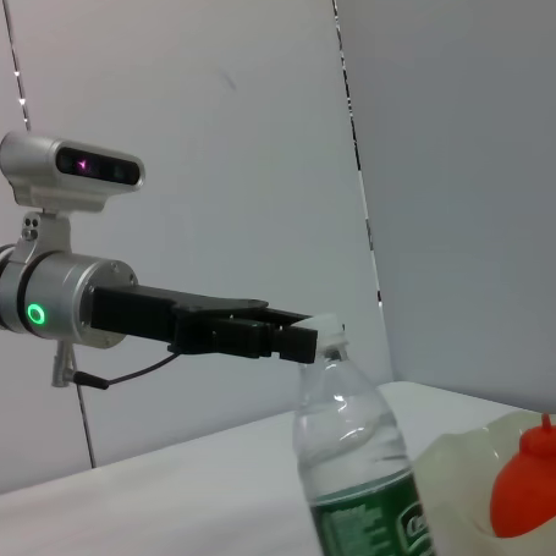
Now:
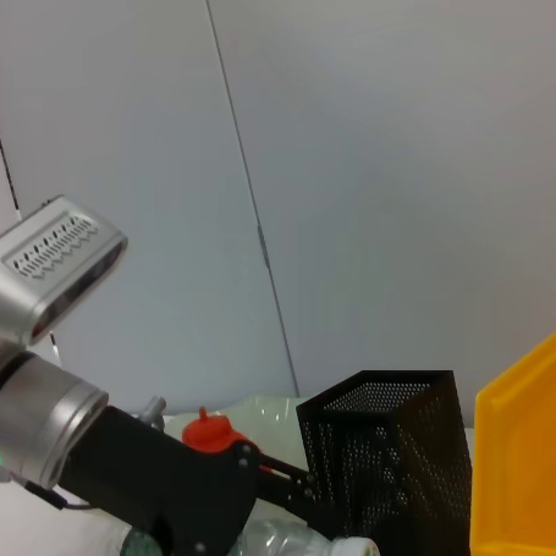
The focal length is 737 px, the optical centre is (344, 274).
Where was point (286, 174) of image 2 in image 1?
out of view
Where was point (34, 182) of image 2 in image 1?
[378, 145]
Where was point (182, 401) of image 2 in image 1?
[506, 389]
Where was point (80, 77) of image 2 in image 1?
[433, 33]
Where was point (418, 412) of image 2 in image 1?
out of view
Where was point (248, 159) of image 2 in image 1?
out of view
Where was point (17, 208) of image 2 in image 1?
[359, 170]
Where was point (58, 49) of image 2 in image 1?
[414, 4]
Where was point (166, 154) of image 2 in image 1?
[518, 116]
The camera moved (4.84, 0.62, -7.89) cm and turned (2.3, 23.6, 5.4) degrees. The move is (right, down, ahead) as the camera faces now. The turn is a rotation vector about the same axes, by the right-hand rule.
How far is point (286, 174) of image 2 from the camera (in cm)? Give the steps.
Match in image 1: out of view, so can't triangulate
Depth by eye: about 76.4 cm
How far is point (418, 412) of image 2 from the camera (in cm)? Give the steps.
Match in image 1: out of view, so can't triangulate
Depth by eye: about 42.2 cm
